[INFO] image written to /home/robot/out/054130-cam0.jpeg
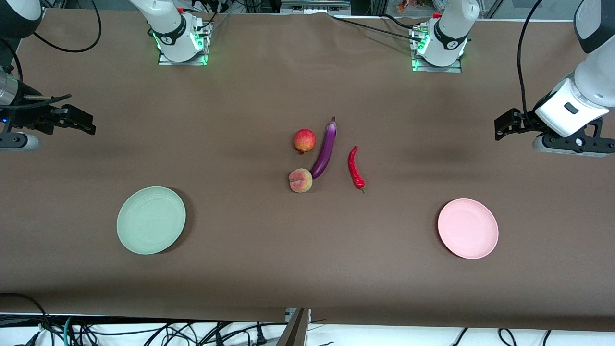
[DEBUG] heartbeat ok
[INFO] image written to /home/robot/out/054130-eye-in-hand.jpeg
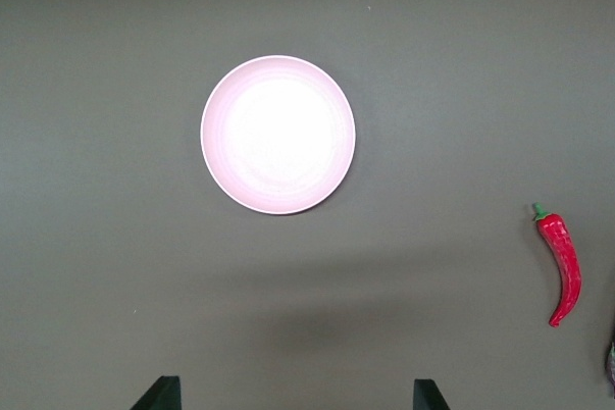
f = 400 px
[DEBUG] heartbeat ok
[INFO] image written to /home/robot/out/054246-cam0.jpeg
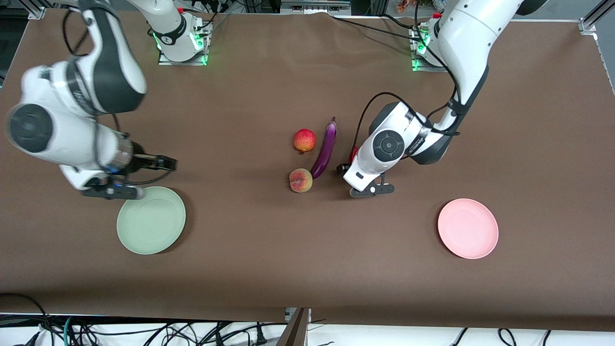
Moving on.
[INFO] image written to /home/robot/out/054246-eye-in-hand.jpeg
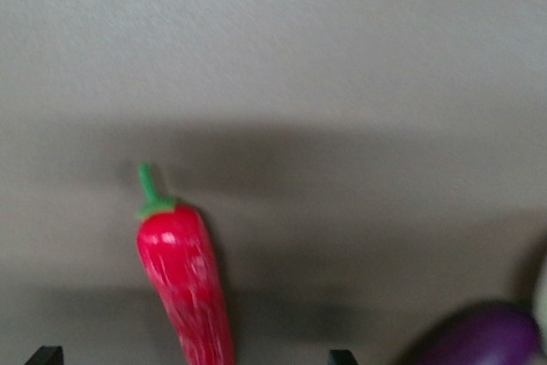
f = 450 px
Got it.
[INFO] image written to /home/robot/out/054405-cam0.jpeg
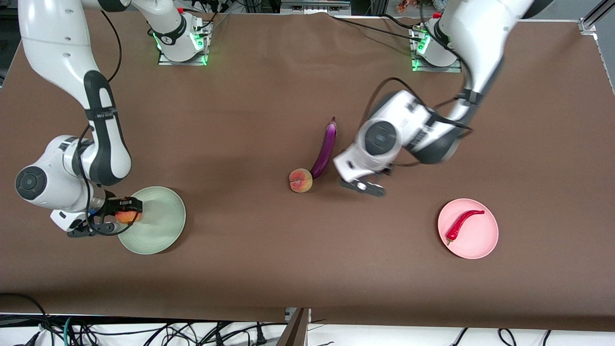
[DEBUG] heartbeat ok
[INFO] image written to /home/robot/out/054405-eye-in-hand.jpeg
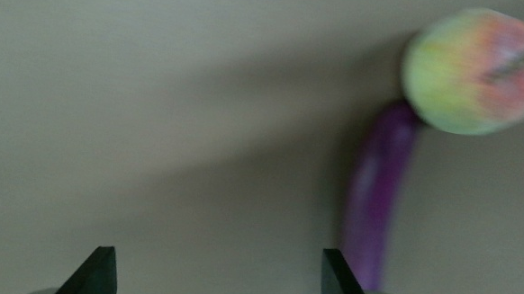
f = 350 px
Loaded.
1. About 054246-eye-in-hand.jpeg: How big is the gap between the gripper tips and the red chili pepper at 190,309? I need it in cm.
3
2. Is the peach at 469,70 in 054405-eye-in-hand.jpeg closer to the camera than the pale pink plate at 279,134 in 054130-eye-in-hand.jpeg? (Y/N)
Y
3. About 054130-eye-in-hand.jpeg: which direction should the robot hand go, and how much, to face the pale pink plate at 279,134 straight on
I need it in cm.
5 left and 16 up
